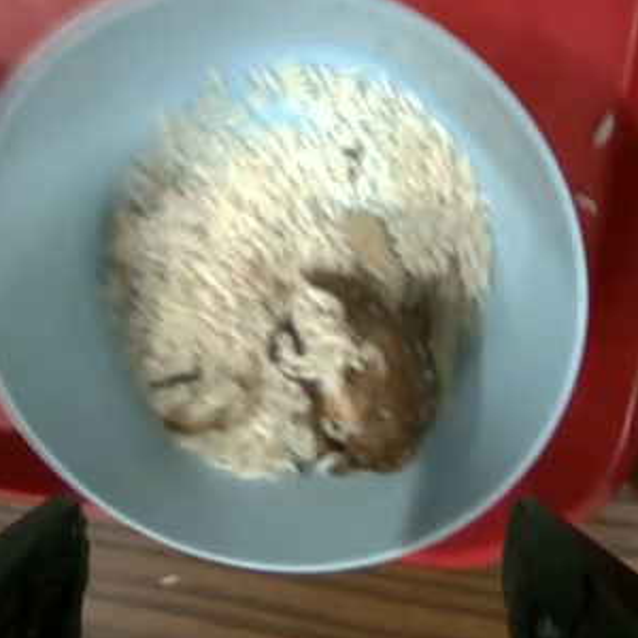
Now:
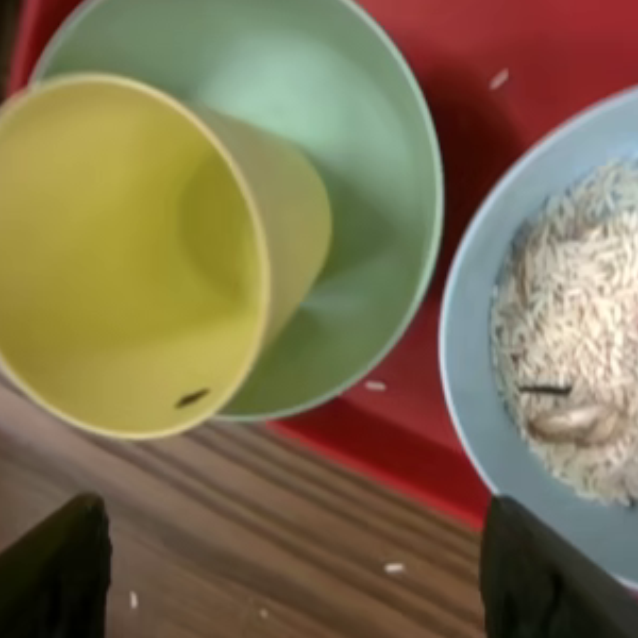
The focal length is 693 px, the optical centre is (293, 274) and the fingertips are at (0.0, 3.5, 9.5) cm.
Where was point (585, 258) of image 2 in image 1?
[170, 226]
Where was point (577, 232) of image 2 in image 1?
[155, 201]
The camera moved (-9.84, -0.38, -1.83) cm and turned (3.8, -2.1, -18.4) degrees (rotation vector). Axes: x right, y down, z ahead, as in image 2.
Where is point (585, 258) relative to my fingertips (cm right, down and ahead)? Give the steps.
Match in image 1: (170, 226)
Lens distortion: small
Without the rotation = (170, 226) rotated by (-3.8, 2.1, 18.4) degrees = (210, 239)
Shift in x = 210 - 585 = -375 px
Pixels from centre = 210 - 293 = -83 px
Depth = (focal length * move right - pixels from centre * move ahead) / shift = (693 * (-9.84) - (-83) * (-1.83)) / (-375) = (-6819.12 - 151.89) / (-375) = -6971.01 / (-375) = 18.6 cm
Right of the camera = (x - centre x) * depth / focal length = (585 - 293) * 18.6 / 693 = 7.8 cm
Down from the camera = (y - centre y) * depth / focal length = (258 - 274) * 18.6 / 693 = -0.4 cm
Offset = (right, down, depth) - fingertips = (7.8, -0.4, 18.6) - (0.0, 3.5, 9.5) = (7.8, -3.9, 9.1) cm
Would closing now pinch that exact spot? no
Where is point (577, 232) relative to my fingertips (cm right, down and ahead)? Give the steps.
Match in image 1: (155, 201)
Lens distortion: small
Without the rotation = (155, 201) rotated by (-3.8, 2.1, 18.4) degrees = (204, 212)
Shift in x = 204 - 577 = -373 px
Pixels from centre = 204 - 293 = -89 px
Depth = (focal length * move right - pixels from centre * move ahead) / shift = (693 * (-9.84) - (-89) * (-1.83)) / (-373) = (-6819.12 - 162.87) / (-373) = -6981.99 / (-373) = 18.7 cm
Right of the camera = (x - centre x) * depth / focal length = (577 - 293) * 18.7 / 693 = 7.7 cm
Down from the camera = (y - centre y) * depth / focal length = (232 - 274) * 18.7 / 693 = -1.1 cm
Offset = (right, down, depth) - fingertips = (7.7, -1.1, 18.7) - (0.0, 3.5, 9.5) = (7.7, -4.6, 9.2) cm
Would closing now pinch that exact spot? no
